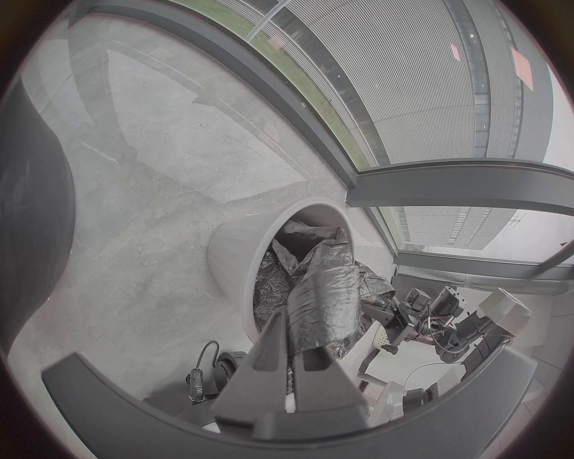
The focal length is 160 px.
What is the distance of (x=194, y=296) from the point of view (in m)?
0.298

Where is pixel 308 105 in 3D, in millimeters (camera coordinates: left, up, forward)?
(-73, 429, 439)

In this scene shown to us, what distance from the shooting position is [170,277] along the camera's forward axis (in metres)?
0.265

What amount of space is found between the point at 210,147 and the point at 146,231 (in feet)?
0.723

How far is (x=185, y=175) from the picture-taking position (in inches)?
10.78

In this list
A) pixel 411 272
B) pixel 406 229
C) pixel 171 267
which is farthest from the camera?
pixel 411 272

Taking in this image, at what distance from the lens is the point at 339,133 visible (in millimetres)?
533

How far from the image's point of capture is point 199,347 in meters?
0.299

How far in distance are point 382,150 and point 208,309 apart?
80.3cm

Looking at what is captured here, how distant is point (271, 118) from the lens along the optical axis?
401 mm

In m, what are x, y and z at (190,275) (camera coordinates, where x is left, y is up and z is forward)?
(0.208, -0.099, 0.293)

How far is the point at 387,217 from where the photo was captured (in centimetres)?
103.0

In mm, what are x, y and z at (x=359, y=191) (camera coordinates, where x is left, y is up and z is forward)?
(-340, 182, 678)

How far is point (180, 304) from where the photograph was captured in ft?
0.905

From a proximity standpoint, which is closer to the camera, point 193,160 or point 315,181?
point 193,160

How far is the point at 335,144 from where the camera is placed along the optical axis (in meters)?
0.560

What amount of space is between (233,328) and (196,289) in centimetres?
16.0

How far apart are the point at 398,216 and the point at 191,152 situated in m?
1.229

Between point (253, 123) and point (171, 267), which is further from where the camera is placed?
point (253, 123)

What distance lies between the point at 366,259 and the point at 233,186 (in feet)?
3.124

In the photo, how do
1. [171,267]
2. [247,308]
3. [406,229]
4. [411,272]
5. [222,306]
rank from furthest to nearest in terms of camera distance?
[411,272], [406,229], [222,306], [171,267], [247,308]

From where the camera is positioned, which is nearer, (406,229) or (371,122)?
(371,122)

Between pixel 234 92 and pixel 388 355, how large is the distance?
8.742ft
